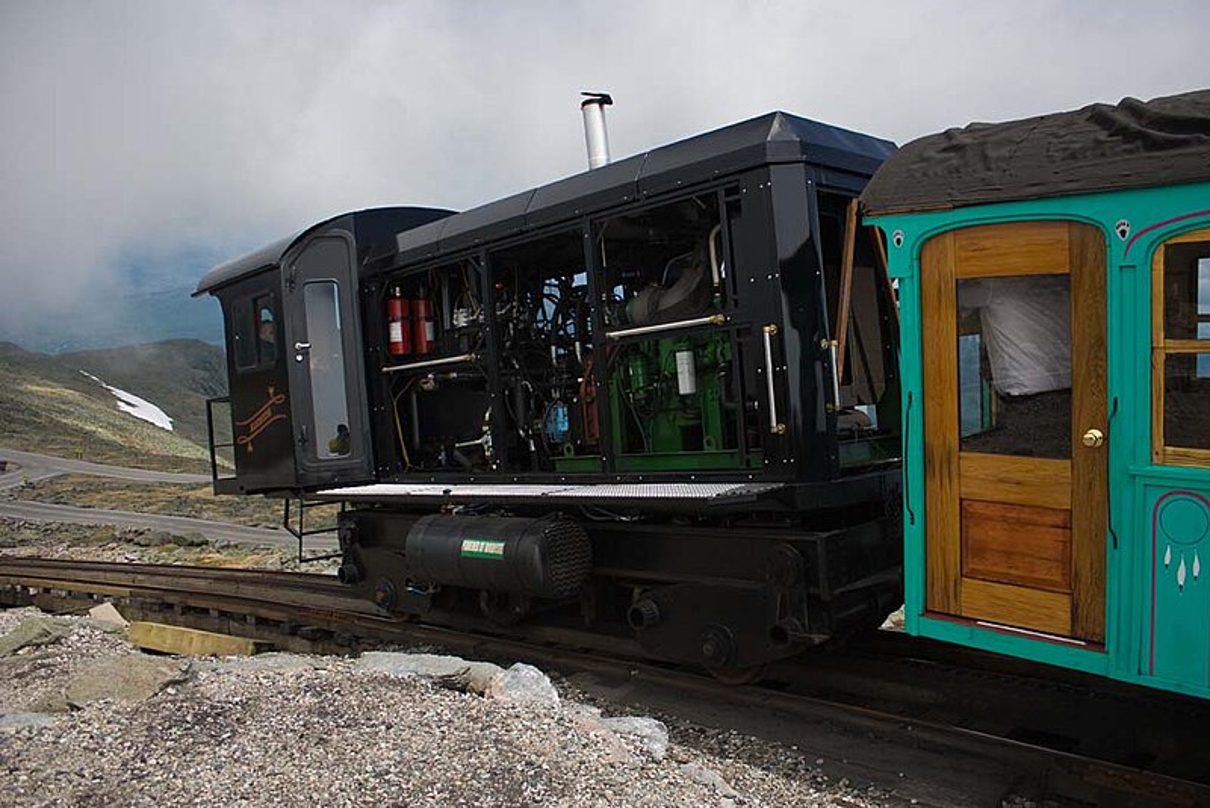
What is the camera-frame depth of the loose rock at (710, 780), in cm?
421.1
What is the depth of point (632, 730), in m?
4.80
